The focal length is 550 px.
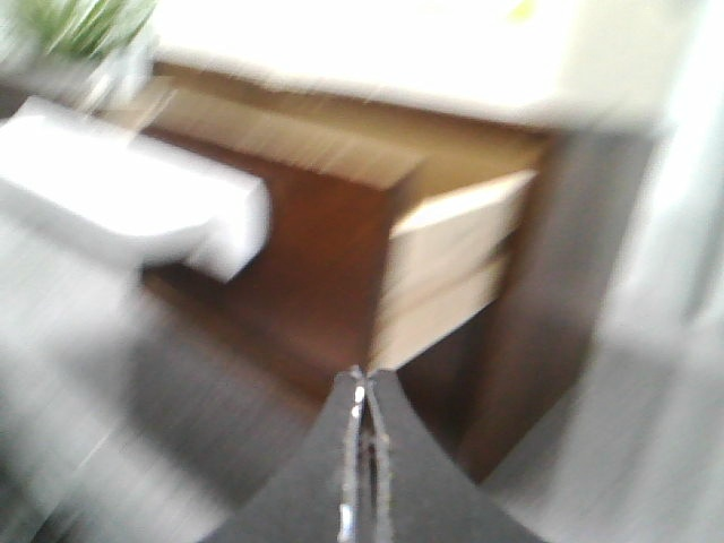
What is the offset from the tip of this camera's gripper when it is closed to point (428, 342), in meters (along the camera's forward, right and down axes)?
(0.127, 0.027, 0.005)

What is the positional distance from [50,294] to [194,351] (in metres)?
0.167

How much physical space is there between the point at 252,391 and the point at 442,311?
20.3 centimetres

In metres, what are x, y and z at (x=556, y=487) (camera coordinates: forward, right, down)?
(0.347, 0.118, 0.141)

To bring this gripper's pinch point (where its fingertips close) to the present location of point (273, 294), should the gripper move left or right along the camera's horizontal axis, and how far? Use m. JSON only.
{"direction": "left", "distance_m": 0.039}

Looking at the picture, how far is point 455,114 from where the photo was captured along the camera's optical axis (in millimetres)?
286

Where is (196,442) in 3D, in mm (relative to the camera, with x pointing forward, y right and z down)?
(340, -104, 112)

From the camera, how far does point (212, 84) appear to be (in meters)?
0.406

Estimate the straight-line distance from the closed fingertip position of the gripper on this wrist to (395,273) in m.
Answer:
0.087

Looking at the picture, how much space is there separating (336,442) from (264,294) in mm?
153

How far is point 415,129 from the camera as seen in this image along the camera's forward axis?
305 millimetres

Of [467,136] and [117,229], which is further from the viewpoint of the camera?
[467,136]

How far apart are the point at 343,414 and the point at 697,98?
0.676 m

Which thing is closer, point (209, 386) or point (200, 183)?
point (200, 183)

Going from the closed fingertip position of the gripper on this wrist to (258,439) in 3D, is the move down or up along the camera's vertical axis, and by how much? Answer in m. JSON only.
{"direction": "down", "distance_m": 0.081}

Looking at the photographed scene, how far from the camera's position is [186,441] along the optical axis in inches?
13.39

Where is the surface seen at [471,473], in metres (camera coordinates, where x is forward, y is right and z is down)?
(0.315, 0.059, 0.121)

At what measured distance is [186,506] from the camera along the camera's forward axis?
29.5 cm

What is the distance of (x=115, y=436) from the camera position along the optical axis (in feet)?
1.113

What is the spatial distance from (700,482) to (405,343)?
280 millimetres

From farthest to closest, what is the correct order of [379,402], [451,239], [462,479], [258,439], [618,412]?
[618,412], [258,439], [451,239], [379,402], [462,479]

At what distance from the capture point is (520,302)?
0.967 ft

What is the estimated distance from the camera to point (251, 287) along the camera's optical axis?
9.33 inches

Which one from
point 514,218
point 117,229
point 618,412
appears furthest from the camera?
point 618,412

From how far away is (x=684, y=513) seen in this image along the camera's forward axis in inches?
13.41

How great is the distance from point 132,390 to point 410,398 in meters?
0.195
